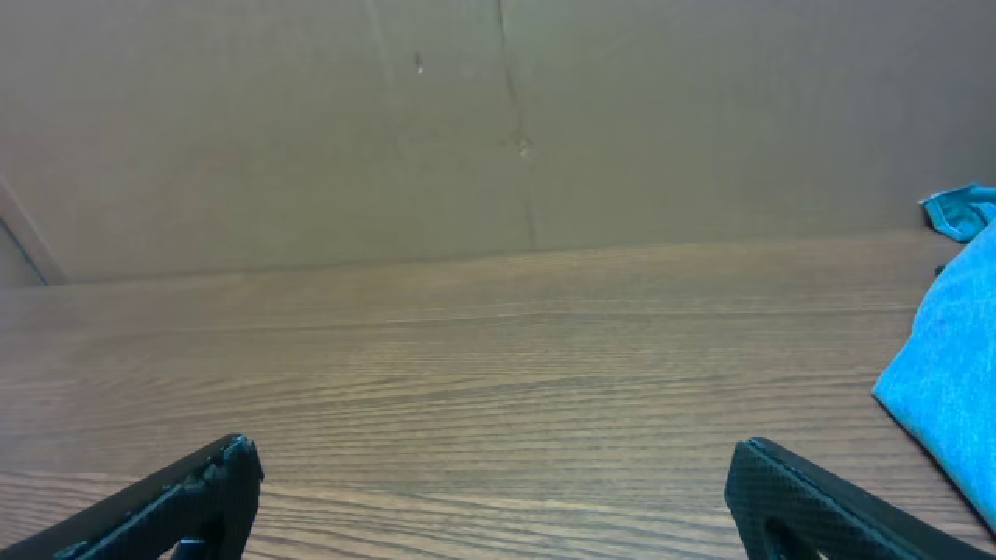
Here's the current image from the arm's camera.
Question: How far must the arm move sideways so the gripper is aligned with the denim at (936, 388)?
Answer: Right 26.6 centimetres.

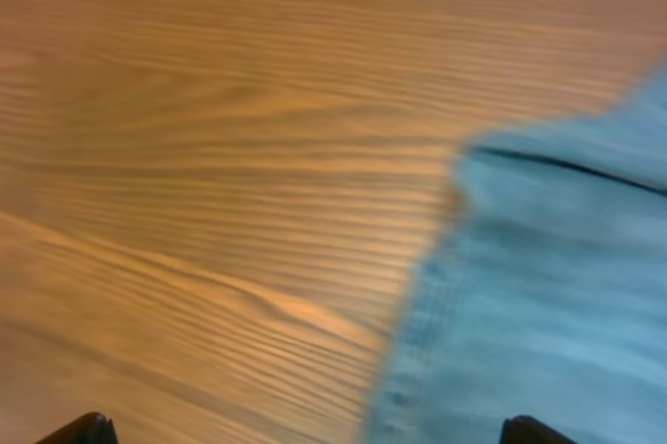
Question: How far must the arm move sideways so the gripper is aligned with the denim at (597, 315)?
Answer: Right 14.2 centimetres.

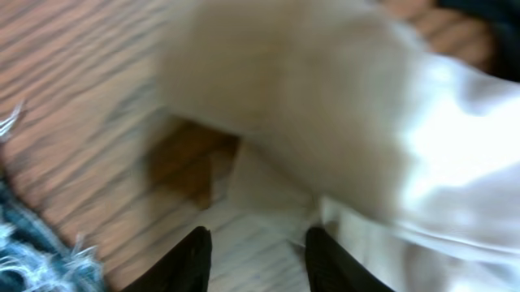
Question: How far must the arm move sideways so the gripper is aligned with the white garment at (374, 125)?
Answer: Right 2.7 centimetres.

